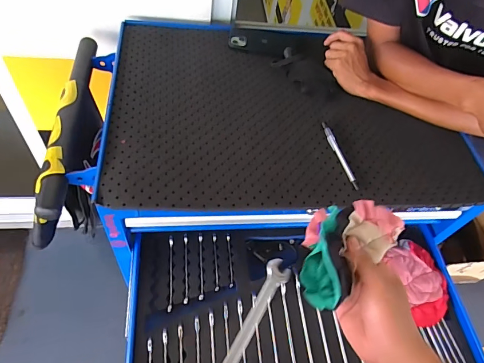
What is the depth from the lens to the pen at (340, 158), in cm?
61.8
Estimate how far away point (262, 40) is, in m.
0.763
